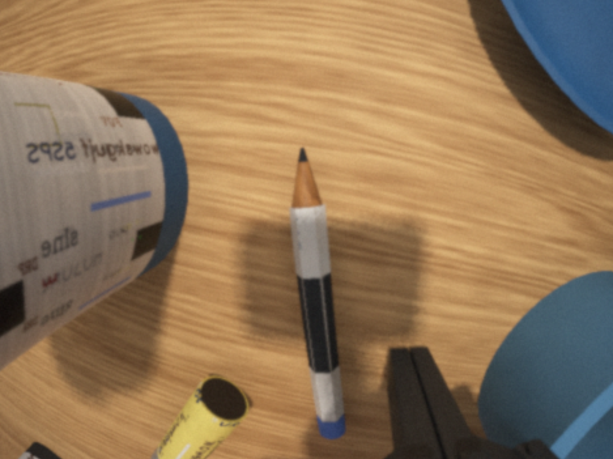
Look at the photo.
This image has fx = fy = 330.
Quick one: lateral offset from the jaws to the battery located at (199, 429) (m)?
0.075 meters to the left, approximately.

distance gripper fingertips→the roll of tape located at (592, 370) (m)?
Looks like 0.062 meters.

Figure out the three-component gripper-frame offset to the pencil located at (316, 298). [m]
0.030 meters to the left, 0.030 meters up and 0.004 meters back in the hand's frame.

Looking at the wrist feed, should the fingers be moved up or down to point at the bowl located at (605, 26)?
Move the hand up.

